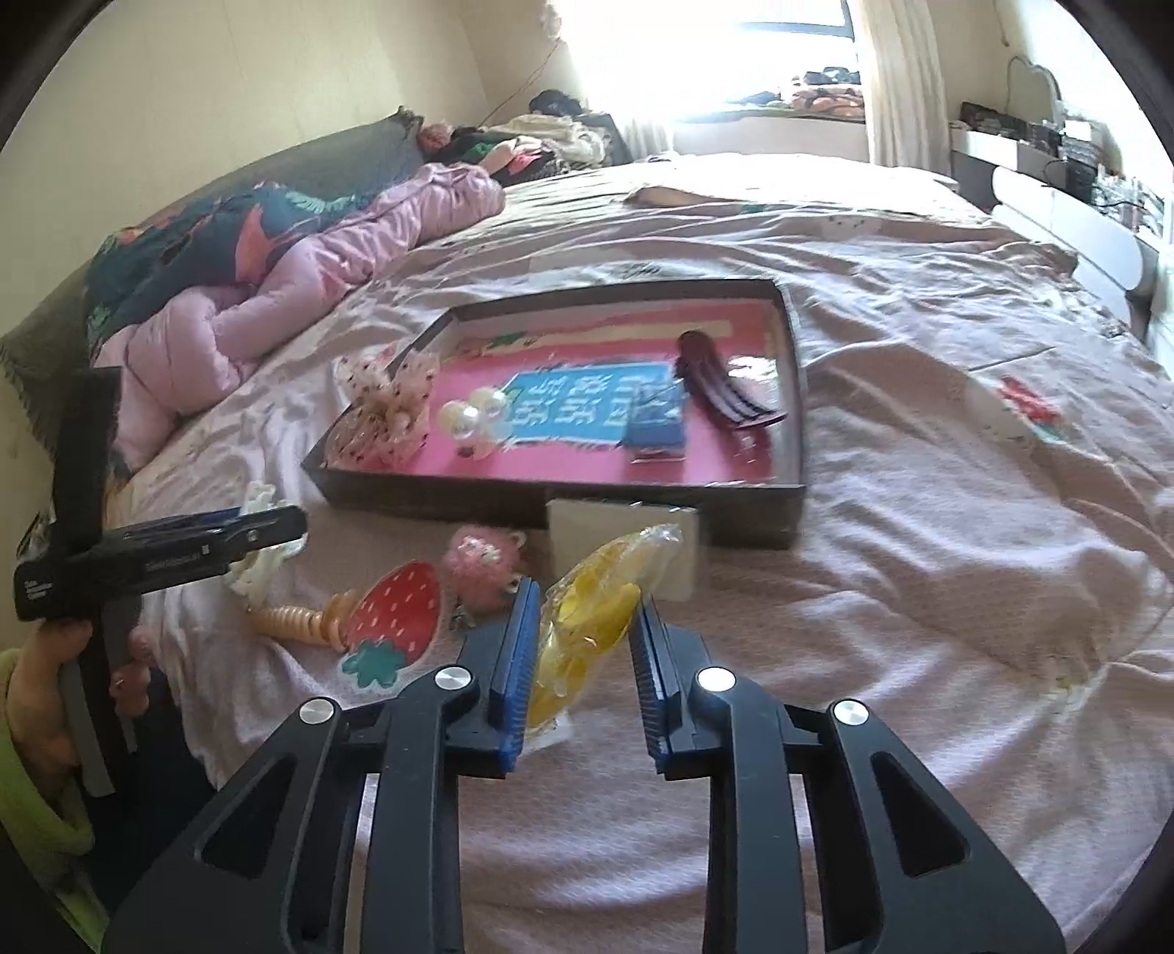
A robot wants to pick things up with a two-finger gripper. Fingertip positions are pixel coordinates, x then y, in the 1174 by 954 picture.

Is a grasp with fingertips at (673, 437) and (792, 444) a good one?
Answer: No

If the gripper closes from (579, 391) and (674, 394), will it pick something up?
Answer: No

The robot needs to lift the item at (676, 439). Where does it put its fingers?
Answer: [[614, 429], [704, 422]]

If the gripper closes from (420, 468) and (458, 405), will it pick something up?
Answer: No

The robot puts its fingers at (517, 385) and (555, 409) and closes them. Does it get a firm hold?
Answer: No

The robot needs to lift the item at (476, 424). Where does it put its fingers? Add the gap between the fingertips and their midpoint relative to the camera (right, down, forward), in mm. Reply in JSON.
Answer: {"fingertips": [[448, 475], [517, 396]], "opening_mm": 78, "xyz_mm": [-62, -32, 282]}

